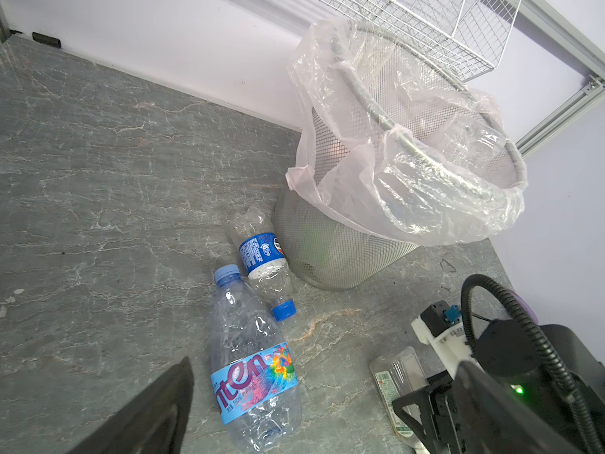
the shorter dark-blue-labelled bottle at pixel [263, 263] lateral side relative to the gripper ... left
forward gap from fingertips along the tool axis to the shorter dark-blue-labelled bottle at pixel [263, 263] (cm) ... 23.9
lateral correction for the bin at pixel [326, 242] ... right
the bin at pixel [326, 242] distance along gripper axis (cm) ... 24.2
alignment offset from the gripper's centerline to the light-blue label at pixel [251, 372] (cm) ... 7.0 to the left, 17.6 down
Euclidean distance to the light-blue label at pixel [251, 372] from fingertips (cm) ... 23.2
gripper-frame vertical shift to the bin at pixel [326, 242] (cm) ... 8.2 down
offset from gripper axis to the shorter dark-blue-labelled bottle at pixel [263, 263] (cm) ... 6.8 to the left, 11.0 down
